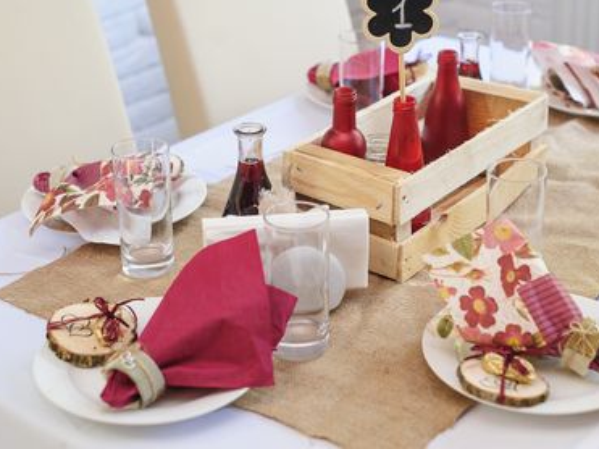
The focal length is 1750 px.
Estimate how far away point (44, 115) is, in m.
2.274
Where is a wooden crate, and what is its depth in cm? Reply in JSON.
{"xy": [431, 181], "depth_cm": 182.1}
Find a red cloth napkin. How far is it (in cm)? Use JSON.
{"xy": [213, 323], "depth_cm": 160.1}
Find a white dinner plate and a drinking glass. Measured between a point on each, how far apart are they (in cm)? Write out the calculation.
White dinner plate: at (561, 377), depth: about 161.9 cm
Drinking glass: at (301, 273), depth: about 165.2 cm
Difference across the image: about 26.0 cm
Depth difference = 165.2 - 161.9 = 3.3 cm
Distance = sqrt(difference across the image^2 + depth difference^2) = sqrt(26.0^2 + 3.3^2) = 26.2 cm
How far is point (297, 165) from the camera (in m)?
1.851
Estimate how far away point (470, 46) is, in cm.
223.0
